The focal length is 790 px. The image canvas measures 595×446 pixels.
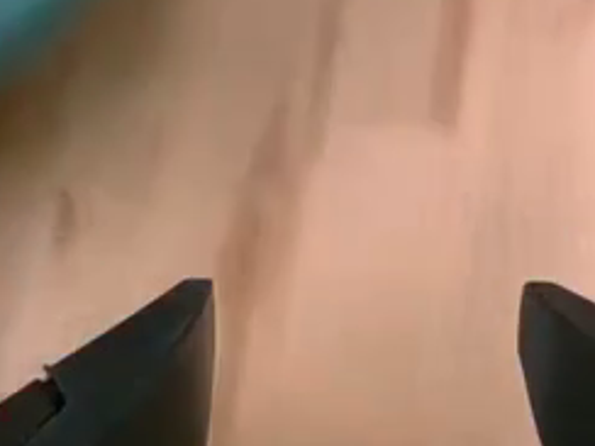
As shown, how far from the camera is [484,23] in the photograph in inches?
9.84

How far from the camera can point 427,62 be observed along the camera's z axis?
0.828 feet

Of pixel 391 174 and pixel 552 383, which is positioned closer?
pixel 552 383

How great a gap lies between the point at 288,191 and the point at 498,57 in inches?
3.10

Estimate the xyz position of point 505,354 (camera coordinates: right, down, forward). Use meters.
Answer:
(0.059, 0.037, 0.226)

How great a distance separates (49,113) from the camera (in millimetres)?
288

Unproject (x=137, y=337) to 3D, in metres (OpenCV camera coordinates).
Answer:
(-0.017, 0.012, 0.086)

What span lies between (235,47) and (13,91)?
0.291 ft

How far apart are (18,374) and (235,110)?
0.114m

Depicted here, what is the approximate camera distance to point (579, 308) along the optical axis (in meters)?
0.095

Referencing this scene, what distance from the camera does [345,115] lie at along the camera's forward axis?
0.256m

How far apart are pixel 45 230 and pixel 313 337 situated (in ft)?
0.343

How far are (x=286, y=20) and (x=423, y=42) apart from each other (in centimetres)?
4.9

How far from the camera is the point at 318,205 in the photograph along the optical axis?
0.251 metres

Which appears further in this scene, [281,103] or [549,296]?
[281,103]

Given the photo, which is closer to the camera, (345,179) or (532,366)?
(532,366)

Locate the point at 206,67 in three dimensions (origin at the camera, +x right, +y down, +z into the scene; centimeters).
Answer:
(-3.2, -5.5, 27.4)

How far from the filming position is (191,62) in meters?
0.276

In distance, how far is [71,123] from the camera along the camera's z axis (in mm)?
284

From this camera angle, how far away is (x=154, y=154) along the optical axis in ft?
0.892

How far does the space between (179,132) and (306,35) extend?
55mm
